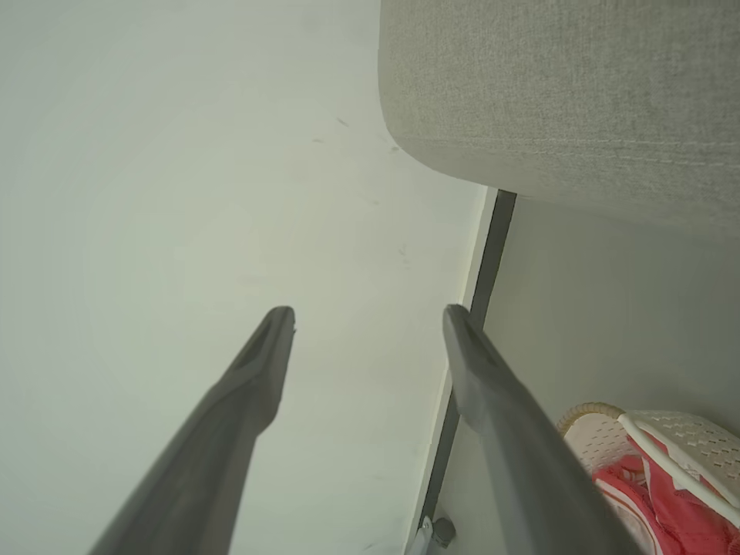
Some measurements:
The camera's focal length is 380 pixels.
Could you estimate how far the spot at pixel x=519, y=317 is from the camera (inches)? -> I'd estimate 27.6 inches.
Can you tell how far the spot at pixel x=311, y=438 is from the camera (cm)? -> Maybe 82.4 centimetres.
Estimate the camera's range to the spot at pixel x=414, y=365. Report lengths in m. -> It's 0.803 metres away.
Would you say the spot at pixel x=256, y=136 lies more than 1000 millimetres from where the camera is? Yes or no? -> no
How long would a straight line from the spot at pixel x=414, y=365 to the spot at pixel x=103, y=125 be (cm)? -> They're about 67.8 centimetres apart.
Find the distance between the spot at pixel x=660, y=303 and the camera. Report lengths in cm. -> Around 44.3 centimetres.
